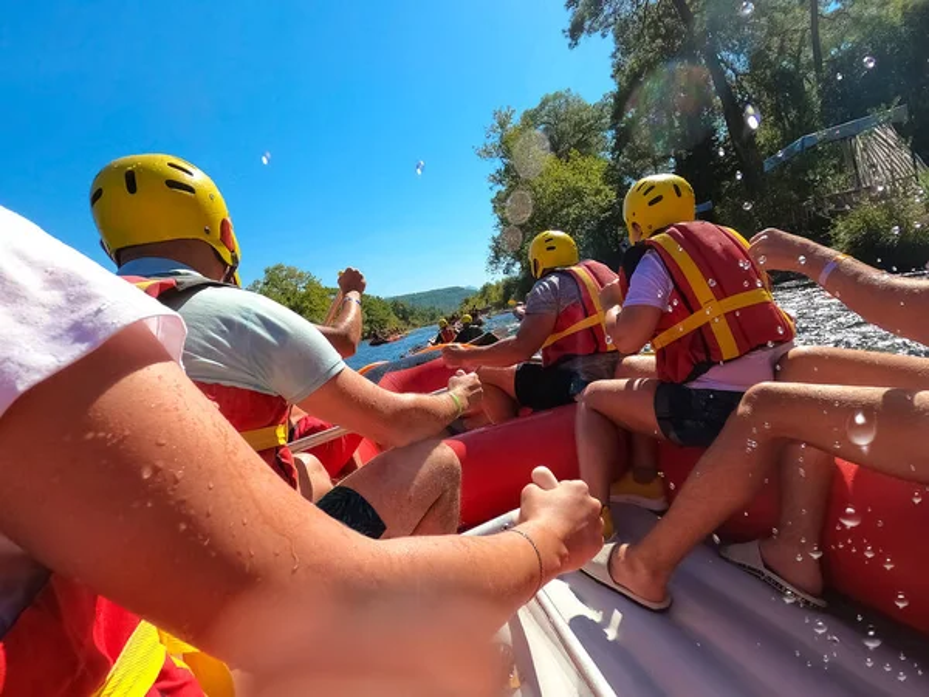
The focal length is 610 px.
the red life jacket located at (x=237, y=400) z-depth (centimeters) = 100.3
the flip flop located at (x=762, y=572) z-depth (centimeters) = 108.2
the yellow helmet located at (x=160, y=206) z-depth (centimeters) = 108.8
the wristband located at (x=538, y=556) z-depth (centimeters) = 58.0
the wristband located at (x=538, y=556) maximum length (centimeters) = 6.2
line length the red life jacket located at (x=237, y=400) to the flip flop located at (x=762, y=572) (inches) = 37.6
